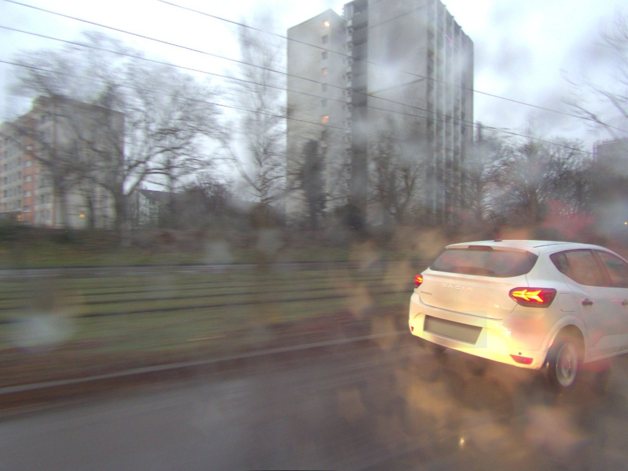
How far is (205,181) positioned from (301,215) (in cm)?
931

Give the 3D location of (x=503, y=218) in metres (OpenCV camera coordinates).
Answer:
(23.77, -2.00, 49.96)

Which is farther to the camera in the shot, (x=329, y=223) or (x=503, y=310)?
(x=329, y=223)

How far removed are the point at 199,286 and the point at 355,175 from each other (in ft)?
103

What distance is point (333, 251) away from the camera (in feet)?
98.0

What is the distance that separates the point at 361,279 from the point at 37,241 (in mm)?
18934

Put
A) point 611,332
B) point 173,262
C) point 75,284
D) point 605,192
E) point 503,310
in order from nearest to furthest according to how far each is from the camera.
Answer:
1. point 503,310
2. point 611,332
3. point 75,284
4. point 173,262
5. point 605,192

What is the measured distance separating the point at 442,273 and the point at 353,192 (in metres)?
36.9

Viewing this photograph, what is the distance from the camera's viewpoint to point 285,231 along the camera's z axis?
30.6m

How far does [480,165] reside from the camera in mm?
23664

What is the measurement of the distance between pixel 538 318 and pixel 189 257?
2150cm

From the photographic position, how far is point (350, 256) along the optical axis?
94.2 feet

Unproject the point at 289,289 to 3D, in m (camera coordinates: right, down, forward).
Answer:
(-0.65, 1.36, 10.09)

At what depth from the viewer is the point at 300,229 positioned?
3211cm

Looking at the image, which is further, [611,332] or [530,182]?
[530,182]

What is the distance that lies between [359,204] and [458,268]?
32383 mm

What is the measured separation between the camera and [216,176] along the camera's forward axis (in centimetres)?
3021

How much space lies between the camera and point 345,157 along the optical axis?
3556cm

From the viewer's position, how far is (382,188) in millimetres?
35084

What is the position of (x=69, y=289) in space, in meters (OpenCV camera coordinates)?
(-6.13, 1.31, 9.38)

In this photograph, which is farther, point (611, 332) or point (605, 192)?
point (605, 192)

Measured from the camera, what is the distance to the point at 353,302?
808cm

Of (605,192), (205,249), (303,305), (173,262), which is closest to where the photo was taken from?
(303,305)
